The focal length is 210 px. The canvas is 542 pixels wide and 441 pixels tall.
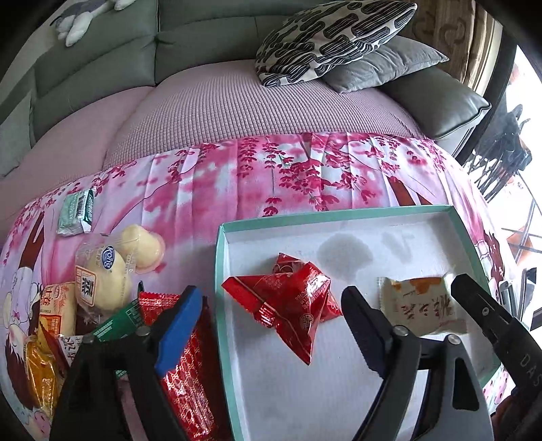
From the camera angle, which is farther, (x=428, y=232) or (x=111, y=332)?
(x=428, y=232)

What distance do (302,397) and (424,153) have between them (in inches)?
16.64

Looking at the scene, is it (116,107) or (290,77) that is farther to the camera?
(116,107)

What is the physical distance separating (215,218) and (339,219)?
0.12m

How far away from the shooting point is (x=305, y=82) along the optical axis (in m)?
0.38

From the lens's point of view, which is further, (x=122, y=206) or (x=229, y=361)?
(x=122, y=206)

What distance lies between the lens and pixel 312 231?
0.20m

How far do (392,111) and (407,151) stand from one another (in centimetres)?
17.7

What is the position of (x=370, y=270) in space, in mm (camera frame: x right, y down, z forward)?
(97, 36, 183)

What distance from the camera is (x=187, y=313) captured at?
0.09 metres

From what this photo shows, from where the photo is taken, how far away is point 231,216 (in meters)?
0.21

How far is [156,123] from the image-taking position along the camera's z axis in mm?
315

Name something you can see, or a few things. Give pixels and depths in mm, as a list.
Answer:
- long red packet (189, 376): 109 mm
- floral cloth (271, 176): 243 mm

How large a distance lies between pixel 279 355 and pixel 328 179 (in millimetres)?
200

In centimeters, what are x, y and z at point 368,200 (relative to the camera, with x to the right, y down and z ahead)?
(11.8, -3.9, 22.9)

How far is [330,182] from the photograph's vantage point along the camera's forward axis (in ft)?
0.79

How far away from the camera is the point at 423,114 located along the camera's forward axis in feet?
1.18

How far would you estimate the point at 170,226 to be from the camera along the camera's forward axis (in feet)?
0.67
